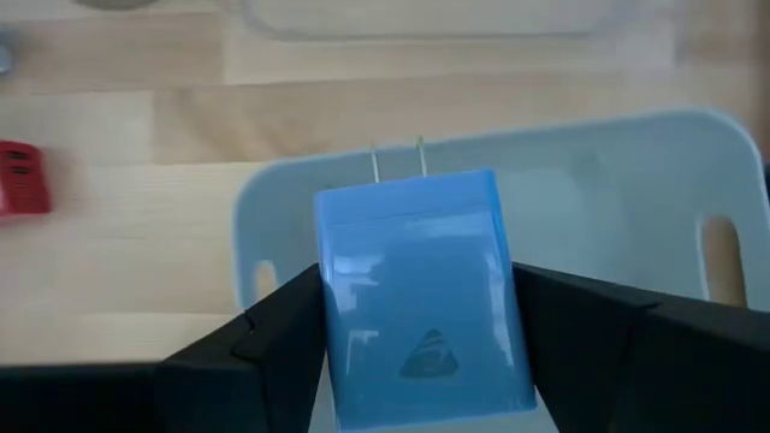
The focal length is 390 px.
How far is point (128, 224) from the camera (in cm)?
24.4
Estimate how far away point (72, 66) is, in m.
0.248
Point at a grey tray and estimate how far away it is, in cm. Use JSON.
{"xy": [626, 181], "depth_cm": 21.4}
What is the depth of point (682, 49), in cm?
21.2
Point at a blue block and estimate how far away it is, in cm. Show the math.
Position in the image: (420, 295)
Endpoints: (326, 314), (514, 287)
Size in pixels = sqrt((514 - 326)^2 + (314 - 287)^2) = 190 px
Physical size: about 4.2 cm
Distance = focal length * physical size / size in pixels = 390 * 4.2 / 190 = 8.6 cm
